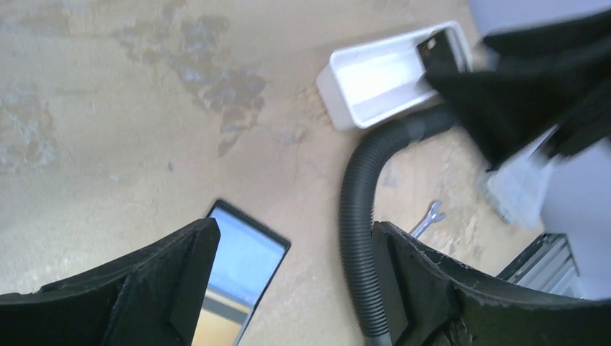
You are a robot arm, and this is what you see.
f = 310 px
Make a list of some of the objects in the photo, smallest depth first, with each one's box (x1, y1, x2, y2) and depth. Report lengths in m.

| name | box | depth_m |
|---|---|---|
| black rectangular object | [202, 199, 291, 342] | 0.353 |
| black corrugated hose | [339, 105, 456, 346] | 0.406 |
| white plastic bin | [316, 21, 472, 130] | 0.463 |
| metal wrench | [410, 200, 445, 239] | 0.503 |

